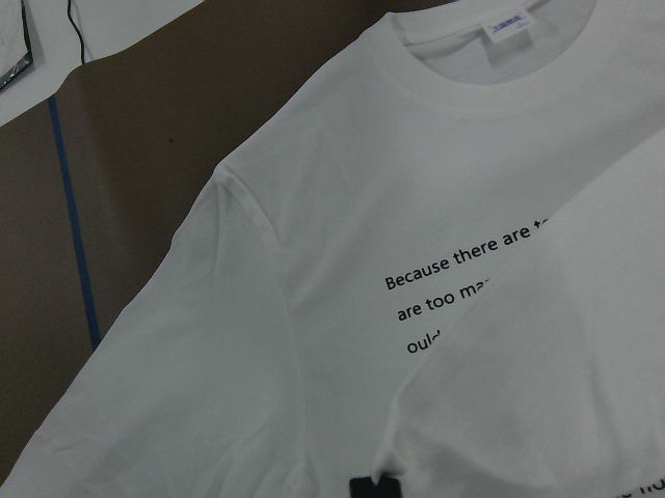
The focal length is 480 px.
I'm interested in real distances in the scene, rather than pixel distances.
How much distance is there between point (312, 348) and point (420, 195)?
0.440ft

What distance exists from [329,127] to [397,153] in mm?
60

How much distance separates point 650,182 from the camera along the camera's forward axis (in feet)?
0.861

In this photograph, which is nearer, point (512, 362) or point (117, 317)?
point (512, 362)

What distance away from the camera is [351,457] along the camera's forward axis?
0.322 m

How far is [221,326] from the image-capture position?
1.232ft

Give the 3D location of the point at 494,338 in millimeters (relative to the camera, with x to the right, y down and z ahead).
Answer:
(76, 43, 227)

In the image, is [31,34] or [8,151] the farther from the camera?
[31,34]

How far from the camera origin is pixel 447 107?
13.57 inches

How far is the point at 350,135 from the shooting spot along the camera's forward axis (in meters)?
0.366

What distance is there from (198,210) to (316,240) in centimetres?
11.1

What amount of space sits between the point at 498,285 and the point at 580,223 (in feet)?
0.204

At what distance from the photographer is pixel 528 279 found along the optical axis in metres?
0.238

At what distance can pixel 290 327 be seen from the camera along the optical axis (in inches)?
14.01

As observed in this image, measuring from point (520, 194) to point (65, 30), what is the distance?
0.650 m

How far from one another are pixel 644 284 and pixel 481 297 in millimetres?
96

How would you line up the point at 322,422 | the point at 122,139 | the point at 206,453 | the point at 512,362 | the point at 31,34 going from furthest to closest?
the point at 31,34 → the point at 122,139 → the point at 206,453 → the point at 322,422 → the point at 512,362

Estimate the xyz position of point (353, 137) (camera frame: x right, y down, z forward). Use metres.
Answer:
(0.015, -0.084, 0.365)

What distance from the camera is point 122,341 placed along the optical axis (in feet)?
1.328

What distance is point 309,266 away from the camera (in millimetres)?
359

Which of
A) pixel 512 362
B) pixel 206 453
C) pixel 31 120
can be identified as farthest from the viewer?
pixel 31 120

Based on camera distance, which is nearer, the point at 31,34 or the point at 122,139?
the point at 122,139

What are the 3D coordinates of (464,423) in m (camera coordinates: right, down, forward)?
(0.058, 0.078, 0.211)
